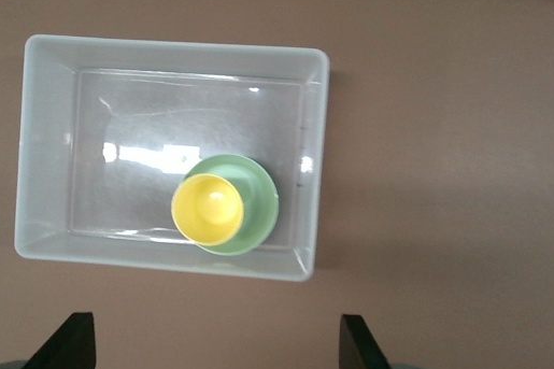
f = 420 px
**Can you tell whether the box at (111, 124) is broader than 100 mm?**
yep

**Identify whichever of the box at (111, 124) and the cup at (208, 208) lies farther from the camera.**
the box

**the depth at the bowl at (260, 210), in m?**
around 0.480 m

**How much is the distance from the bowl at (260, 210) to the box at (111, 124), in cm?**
around 22.7 cm

